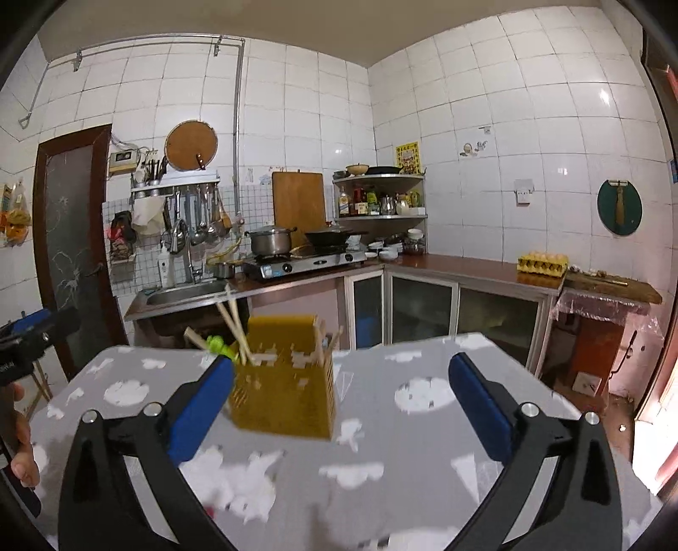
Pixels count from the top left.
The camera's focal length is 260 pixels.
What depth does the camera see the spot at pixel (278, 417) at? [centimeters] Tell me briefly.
Along the camera's viewing axis, the spot at pixel (278, 417) is 32.4 centimeters out.
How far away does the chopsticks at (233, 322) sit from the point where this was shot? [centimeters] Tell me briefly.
The distance between the lens and the chopsticks at (233, 322) is 38.3 centimeters.
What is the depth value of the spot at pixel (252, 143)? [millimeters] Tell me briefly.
Relative to the camera, the spot at pixel (252, 143) sits at a depth of 1609 millimeters.
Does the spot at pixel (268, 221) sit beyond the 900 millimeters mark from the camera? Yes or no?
Yes
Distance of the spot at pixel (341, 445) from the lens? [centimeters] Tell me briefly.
The depth of the spot at pixel (341, 445) is 31.2 centimeters.
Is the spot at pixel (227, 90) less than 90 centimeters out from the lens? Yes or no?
No
